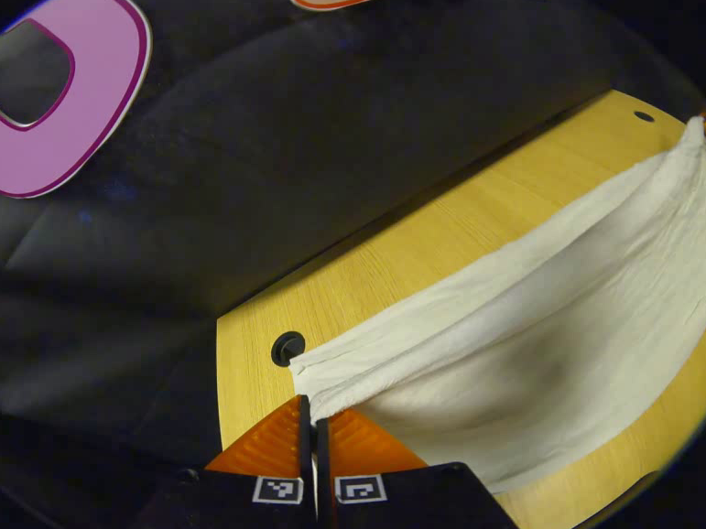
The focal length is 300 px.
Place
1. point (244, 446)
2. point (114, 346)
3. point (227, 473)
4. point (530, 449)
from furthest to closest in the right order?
point (114, 346), point (530, 449), point (244, 446), point (227, 473)

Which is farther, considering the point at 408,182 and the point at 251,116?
the point at 408,182

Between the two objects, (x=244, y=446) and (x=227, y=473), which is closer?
(x=227, y=473)

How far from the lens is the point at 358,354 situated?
0.28 m

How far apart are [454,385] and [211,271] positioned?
313mm

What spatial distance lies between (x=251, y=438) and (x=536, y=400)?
204mm

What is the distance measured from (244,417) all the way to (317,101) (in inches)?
15.91

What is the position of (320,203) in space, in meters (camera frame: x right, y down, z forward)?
(-0.036, -0.079, 0.328)

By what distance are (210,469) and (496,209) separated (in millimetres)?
380

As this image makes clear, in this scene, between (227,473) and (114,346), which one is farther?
(114,346)

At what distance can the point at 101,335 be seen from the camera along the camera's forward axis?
295 mm

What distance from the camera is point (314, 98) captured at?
228mm

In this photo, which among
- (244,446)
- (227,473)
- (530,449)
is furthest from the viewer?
(530,449)

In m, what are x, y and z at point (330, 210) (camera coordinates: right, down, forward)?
(-0.026, -0.073, 0.340)

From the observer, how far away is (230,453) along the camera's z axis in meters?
0.08

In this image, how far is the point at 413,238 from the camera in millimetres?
365

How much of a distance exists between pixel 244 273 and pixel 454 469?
1.165ft

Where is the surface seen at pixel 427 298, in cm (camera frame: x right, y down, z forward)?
(7.5, 3.8, 28.5)

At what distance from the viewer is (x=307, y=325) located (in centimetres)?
35.4

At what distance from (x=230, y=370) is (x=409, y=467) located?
35.0 cm

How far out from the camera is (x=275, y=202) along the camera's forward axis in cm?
30.4

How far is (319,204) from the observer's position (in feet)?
1.08

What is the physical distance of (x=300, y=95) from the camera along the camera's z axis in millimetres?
221
